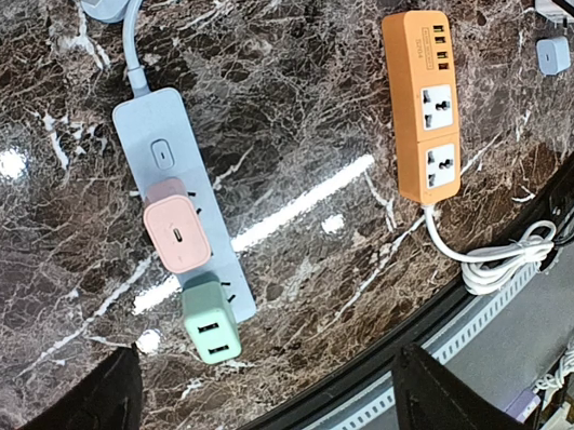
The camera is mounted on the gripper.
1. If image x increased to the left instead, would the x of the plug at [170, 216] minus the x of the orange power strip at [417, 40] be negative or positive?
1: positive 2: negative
1
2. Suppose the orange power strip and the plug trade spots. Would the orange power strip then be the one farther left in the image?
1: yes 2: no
1
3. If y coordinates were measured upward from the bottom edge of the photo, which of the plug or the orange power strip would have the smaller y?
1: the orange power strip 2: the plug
2
